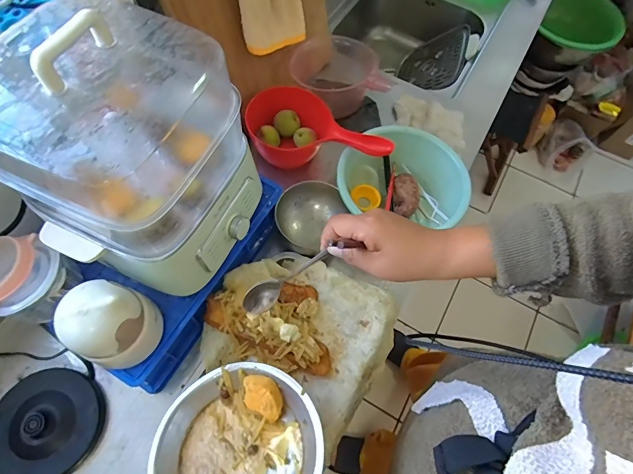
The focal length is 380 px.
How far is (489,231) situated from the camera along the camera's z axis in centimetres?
37.1

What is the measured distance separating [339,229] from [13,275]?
39.4 centimetres

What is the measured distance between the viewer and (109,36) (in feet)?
1.187

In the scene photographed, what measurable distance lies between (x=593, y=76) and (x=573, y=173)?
17.54 inches

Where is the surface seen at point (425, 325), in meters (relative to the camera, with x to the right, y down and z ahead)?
(0.416, 0.335, 1.441)

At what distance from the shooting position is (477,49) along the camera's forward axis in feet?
3.205

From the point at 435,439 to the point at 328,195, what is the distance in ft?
1.329

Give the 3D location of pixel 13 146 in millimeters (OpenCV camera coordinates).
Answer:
(-254, -76, 317)

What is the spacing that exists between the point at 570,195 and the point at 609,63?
2.019 ft

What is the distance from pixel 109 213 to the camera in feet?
1.199

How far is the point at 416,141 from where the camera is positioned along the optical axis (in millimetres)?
713

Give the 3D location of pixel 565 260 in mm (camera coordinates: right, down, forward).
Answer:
(219, 21, 334)

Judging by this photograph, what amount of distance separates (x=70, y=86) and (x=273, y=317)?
14.32 inches

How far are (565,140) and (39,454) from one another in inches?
84.46

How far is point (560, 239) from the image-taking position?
1.095ft

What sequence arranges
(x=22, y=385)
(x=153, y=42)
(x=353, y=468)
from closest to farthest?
(x=153, y=42)
(x=22, y=385)
(x=353, y=468)

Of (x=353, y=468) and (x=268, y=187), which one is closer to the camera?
(x=268, y=187)

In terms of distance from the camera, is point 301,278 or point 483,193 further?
point 483,193

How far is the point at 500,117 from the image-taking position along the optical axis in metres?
1.639

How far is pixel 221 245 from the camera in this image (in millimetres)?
519

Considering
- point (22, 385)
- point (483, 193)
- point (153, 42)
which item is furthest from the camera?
point (483, 193)

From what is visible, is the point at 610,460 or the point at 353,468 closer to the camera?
the point at 610,460

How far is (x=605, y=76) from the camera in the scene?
1766mm
